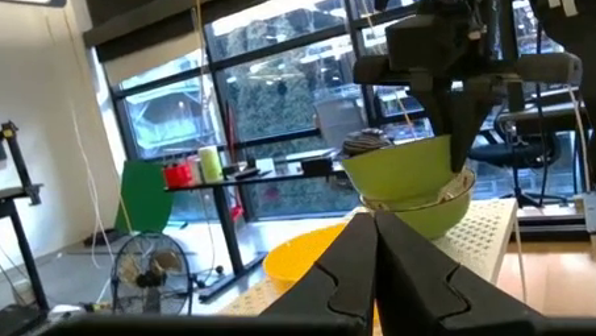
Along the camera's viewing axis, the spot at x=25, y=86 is 4.08 m out.
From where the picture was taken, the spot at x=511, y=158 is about 2.74 m away.
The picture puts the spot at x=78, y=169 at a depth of 4.41 m.
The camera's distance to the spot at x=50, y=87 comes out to 4.24 m.
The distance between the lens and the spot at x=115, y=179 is 4.65 m.
